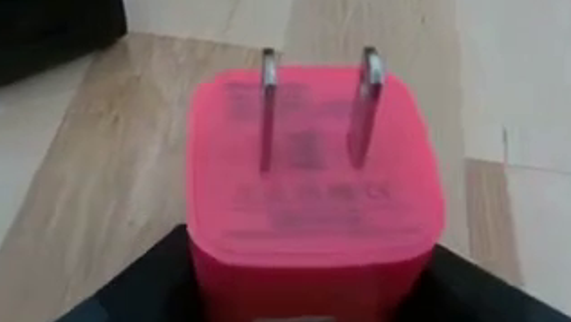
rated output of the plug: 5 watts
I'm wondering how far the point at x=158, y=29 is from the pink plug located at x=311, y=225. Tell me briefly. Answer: Approximately 8.5 cm.
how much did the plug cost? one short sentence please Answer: i can't tell what it cost from a photo.
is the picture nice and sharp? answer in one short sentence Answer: no, it's rather soft and blurry, so the printing on the plug can't be read.
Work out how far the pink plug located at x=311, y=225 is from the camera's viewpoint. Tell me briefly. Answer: The camera is 7.4 cm from the pink plug located at x=311, y=225.
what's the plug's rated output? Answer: 5 watts
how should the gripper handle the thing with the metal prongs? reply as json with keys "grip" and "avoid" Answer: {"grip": "hold it firmly by the sides of its body", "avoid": "pressing on or bending the metal prongs"}
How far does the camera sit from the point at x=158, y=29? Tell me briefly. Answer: 14.1 cm or so.
